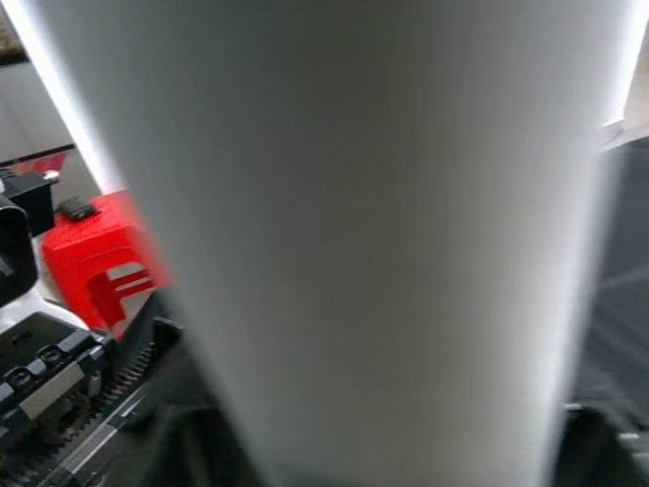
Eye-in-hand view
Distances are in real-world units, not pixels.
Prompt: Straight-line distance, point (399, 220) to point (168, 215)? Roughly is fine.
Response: 0.03 m.

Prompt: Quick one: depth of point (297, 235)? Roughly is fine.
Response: 0.04 m.

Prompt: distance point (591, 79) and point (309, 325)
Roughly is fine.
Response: 0.04 m.

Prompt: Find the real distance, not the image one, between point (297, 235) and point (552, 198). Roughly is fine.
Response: 0.03 m.

